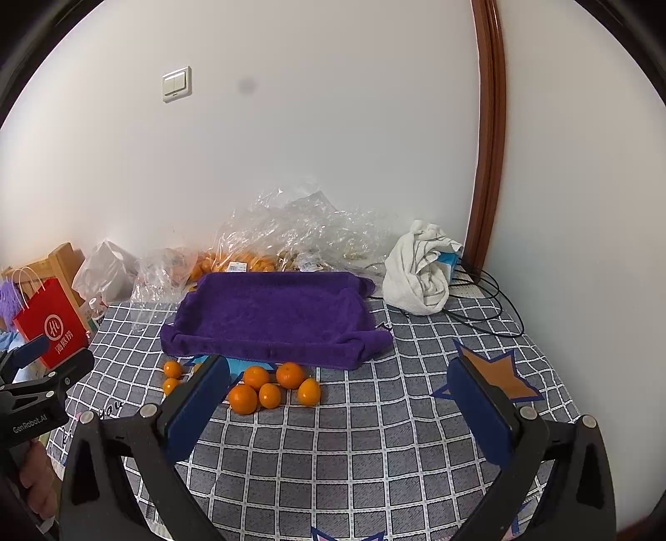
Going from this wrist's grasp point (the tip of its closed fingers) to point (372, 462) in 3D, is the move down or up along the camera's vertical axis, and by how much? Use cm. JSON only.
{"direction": "down", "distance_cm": 17.9}

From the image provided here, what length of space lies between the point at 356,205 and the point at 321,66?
0.37 meters

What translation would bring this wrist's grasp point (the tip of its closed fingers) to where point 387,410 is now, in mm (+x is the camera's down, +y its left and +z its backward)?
(137, -67, -189)

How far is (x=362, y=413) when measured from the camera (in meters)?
0.32

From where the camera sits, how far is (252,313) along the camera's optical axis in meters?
0.48

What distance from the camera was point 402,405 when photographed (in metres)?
0.32

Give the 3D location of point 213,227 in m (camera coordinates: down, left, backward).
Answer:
(-0.154, 0.343, -0.639)

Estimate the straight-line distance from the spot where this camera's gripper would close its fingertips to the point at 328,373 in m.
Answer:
0.27

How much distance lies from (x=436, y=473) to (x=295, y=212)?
1.960ft

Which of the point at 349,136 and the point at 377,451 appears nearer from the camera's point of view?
the point at 377,451

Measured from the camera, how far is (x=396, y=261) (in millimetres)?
507

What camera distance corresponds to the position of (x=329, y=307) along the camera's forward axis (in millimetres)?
493

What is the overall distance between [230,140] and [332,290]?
446 millimetres

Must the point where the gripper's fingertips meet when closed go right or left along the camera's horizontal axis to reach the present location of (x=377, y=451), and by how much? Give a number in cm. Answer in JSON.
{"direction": "right", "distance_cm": 4.7}

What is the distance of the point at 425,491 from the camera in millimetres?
213

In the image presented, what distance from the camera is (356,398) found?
33.6 cm

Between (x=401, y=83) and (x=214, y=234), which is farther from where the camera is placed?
(x=214, y=234)

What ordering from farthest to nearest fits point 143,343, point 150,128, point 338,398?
point 150,128, point 143,343, point 338,398

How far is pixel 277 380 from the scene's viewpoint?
13.65 inches

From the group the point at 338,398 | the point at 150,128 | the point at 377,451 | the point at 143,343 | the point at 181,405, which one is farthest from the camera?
the point at 150,128

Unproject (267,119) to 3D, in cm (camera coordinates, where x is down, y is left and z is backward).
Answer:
(-39.0, 16.6, -50.2)

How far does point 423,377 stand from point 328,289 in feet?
0.88

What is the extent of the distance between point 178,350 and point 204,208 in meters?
0.40

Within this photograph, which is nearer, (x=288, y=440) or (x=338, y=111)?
(x=288, y=440)

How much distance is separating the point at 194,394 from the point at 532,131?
2.223 ft

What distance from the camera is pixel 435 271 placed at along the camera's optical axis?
1.685ft

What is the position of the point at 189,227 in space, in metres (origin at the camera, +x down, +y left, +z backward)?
(-0.159, 0.423, -0.632)
